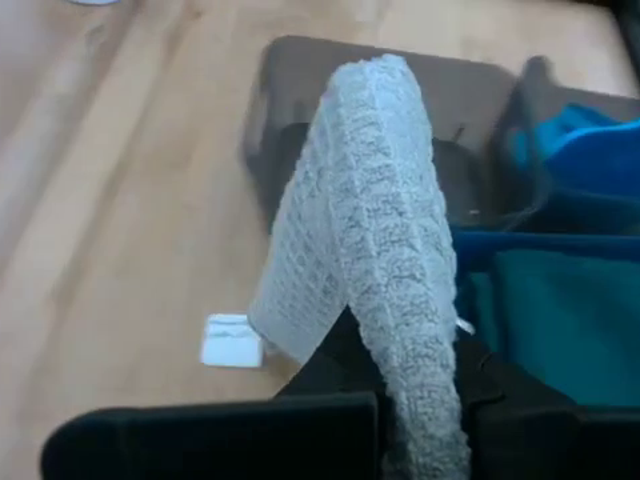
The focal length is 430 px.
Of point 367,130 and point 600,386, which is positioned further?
point 600,386

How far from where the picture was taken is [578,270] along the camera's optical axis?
0.783 ft

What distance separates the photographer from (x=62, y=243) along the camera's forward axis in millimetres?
316

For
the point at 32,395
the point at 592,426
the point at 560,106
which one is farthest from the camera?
the point at 560,106

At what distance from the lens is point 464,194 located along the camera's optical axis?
0.36m

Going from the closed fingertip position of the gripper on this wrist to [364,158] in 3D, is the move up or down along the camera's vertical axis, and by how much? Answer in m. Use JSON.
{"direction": "up", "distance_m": 0.036}

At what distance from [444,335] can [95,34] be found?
18.62 inches

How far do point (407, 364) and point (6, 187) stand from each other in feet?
1.20

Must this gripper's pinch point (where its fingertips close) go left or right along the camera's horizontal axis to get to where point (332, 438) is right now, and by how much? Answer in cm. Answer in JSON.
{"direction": "left", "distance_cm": 1.8}

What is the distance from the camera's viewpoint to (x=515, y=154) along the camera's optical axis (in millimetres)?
312

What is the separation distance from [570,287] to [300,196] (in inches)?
7.37

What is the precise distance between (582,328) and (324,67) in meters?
0.25

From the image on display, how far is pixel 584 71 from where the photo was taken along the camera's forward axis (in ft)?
1.50

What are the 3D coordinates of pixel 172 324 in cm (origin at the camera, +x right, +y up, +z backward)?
(-9.6, -5.6, -29.2)

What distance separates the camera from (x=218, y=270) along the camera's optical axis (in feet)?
1.03

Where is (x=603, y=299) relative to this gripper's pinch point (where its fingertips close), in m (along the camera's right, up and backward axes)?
(0.143, -0.015, -0.126)

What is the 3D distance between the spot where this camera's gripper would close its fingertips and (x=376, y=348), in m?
0.04

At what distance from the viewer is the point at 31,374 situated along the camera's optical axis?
0.27 metres

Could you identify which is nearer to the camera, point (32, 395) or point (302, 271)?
point (302, 271)

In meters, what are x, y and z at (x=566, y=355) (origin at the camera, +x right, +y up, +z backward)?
(0.132, -0.062, -0.221)

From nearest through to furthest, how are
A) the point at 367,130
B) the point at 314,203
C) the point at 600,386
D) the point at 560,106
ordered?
the point at 367,130, the point at 314,203, the point at 600,386, the point at 560,106

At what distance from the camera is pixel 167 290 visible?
0.30 m

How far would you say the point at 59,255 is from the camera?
0.31 metres

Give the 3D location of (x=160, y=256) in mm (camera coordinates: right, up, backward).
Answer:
(-112, -12, -316)

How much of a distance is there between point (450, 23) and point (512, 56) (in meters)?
0.08

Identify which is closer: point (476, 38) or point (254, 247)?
point (254, 247)

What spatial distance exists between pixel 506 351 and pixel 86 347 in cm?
25.2
